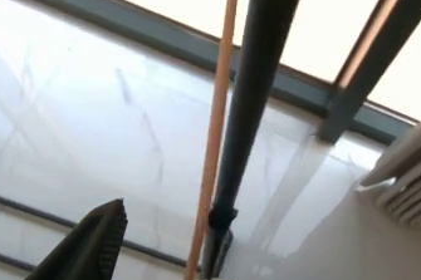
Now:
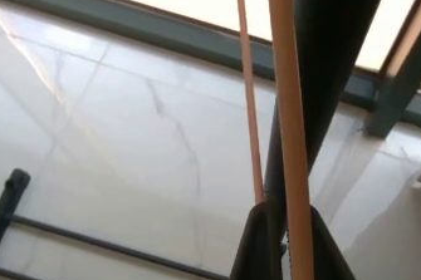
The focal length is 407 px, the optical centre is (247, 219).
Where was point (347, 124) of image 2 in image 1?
[302, 129]
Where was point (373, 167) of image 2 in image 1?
[324, 169]
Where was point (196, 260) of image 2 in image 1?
[154, 243]
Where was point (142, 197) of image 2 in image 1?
[105, 180]
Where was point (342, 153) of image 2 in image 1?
[297, 155]
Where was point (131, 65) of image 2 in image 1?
[102, 54]
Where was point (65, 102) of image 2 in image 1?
[35, 82]
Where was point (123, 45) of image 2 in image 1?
[96, 34]
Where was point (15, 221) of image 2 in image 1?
out of view
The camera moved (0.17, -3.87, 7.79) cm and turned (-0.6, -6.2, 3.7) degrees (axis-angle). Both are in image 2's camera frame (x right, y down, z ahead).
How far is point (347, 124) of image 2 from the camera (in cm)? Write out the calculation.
In image 1: (302, 129)
Lens distortion: small
Without the rotation = (302, 129) rotated by (0.6, 6.2, -3.7) degrees = (342, 118)
Parallax in y = 118 - 124 = -6 px, too small to triangulate
Estimated depth ≈ 108.1 cm
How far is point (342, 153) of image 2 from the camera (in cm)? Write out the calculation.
In image 1: (297, 155)
Lens distortion: small
Without the rotation = (297, 155) rotated by (0.6, 6.2, -3.7) degrees = (338, 145)
Parallax in y = 145 - 153 = -8 px, too small to triangulate
Estimated depth ≈ 106.1 cm
